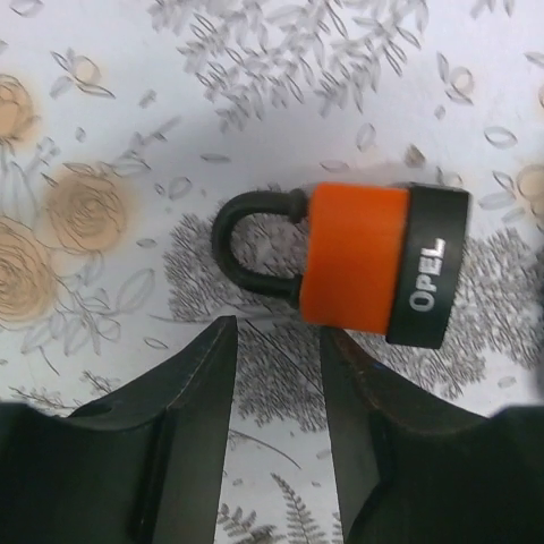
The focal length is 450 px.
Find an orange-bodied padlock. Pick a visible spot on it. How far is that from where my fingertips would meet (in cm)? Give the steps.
Where the fingertips would meet: pixel (277, 330), depth ≈ 14.9 cm
Orange-bodied padlock: pixel (384, 244), depth ≈ 11.8 cm
Ahead = object depth - fingertip depth = 11.8 - 14.9 = -3.1 cm
Right of the fingertips ≈ 2.9 cm
Down from the fingertips ≈ -2.6 cm
Total distance = √(ahead² + right² + down²) = √((-3.1)² + 2.9² + (-2.6)²) = 5.0 cm
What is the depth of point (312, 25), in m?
0.12
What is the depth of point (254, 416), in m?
0.17
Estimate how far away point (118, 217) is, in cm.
14.6
